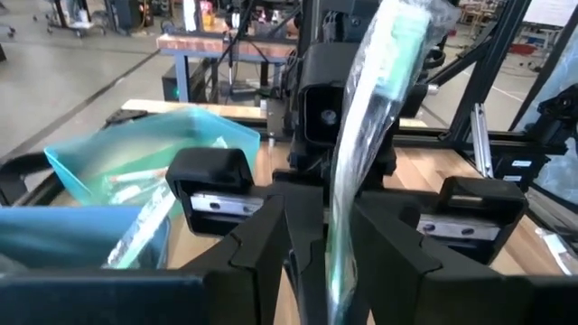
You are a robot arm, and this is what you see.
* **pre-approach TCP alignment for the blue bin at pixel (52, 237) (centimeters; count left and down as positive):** (25, 12)
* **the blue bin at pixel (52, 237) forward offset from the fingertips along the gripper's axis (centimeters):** 15
